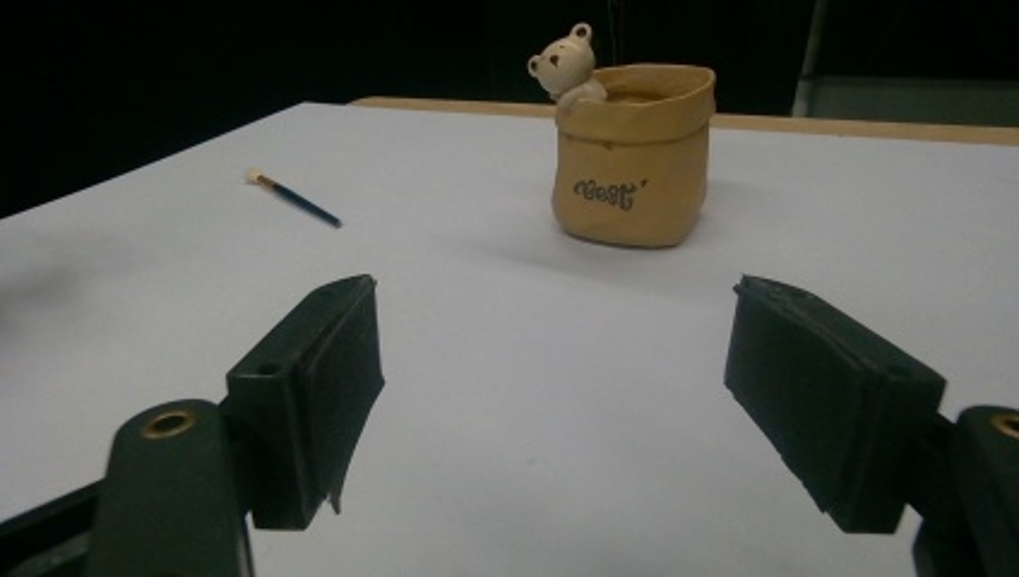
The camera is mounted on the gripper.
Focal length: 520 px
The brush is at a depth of 40.2 cm.
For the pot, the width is 7.3 cm.
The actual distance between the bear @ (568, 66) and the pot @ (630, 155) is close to 5.0 cm.
